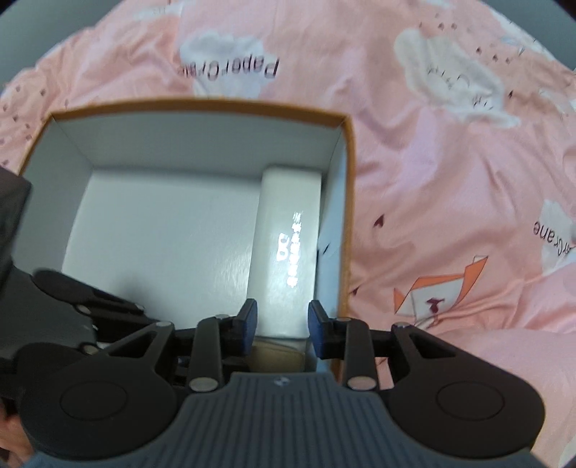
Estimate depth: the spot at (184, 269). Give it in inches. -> ~10.1 inches.
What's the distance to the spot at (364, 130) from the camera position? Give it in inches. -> ~10.3 inches.
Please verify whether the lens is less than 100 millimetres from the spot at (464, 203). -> No.
